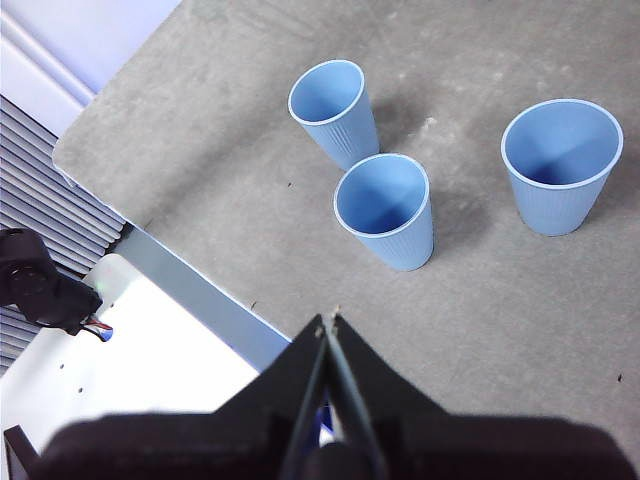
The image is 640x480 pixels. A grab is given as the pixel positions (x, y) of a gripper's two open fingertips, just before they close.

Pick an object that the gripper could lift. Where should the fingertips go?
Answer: [[498, 162], [622, 166]]

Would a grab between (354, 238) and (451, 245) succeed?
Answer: No

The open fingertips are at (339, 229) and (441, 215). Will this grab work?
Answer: Yes

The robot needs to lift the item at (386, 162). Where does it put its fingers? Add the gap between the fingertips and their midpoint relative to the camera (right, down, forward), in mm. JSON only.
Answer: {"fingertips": [[341, 229], [434, 185]], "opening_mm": 90, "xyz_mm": [53, -27, 399]}

